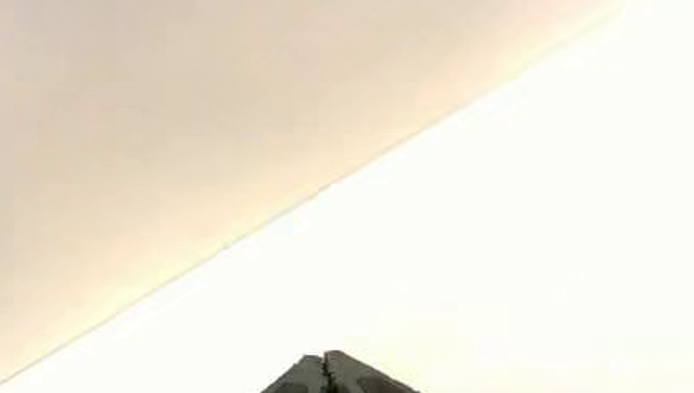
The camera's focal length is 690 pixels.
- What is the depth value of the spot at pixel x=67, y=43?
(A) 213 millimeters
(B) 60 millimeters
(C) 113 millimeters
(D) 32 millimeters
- (A)
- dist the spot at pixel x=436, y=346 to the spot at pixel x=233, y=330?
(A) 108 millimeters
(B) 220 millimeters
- (A)
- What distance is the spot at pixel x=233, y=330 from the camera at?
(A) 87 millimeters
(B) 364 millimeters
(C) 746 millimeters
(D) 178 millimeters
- (B)
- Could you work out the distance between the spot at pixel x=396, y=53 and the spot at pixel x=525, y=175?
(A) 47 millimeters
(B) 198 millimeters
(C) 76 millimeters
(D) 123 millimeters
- (D)
